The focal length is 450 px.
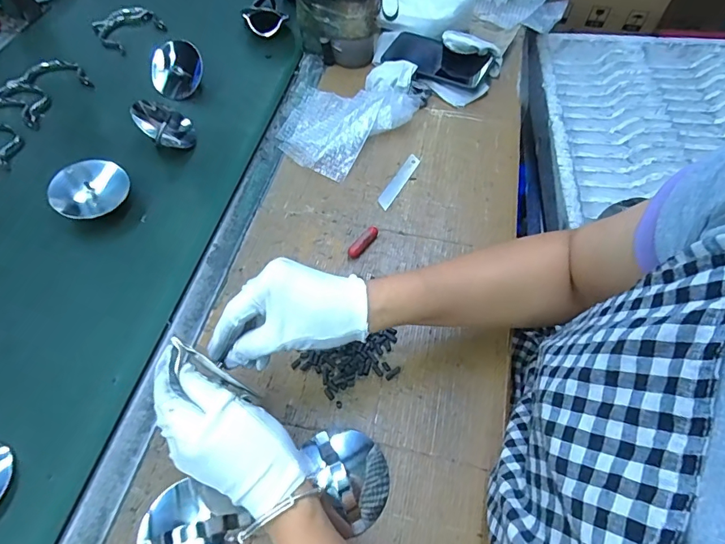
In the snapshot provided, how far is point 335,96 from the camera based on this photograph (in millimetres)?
664

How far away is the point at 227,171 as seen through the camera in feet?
1.94

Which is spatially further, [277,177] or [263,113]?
[263,113]

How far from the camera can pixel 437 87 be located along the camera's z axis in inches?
26.61

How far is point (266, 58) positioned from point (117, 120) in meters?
0.25

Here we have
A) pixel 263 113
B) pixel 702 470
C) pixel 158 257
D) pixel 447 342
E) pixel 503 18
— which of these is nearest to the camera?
pixel 702 470

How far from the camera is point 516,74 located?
71.8 centimetres

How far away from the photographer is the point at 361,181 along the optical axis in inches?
23.00

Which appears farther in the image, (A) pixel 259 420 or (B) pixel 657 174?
(B) pixel 657 174

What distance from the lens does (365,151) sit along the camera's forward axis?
2.022 feet

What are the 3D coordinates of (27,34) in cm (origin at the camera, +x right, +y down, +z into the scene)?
(-58.3, -41.3, 77.6)

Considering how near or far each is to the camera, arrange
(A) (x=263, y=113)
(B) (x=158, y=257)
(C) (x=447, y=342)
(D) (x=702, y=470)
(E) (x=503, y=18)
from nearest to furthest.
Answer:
1. (D) (x=702, y=470)
2. (C) (x=447, y=342)
3. (B) (x=158, y=257)
4. (A) (x=263, y=113)
5. (E) (x=503, y=18)

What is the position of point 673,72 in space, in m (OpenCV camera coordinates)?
(0.600, -0.386, 0.860)

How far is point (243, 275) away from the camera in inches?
19.71

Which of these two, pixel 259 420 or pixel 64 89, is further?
pixel 64 89

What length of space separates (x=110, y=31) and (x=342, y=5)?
0.42 meters

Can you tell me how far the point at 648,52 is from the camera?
866 mm

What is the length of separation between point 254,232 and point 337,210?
0.342 ft

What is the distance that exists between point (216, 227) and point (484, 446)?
1.256 ft

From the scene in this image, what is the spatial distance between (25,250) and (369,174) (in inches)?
16.31

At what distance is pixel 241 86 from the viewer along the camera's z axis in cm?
69.7

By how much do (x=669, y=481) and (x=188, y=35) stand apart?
33.98 inches

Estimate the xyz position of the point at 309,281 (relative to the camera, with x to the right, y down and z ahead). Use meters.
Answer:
(-0.041, 0.008, 0.343)
